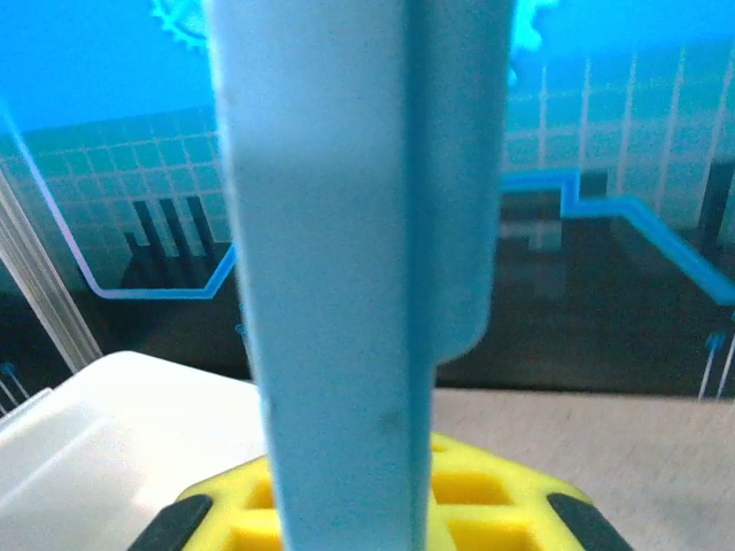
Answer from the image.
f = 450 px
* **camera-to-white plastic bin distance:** 49.7 cm.
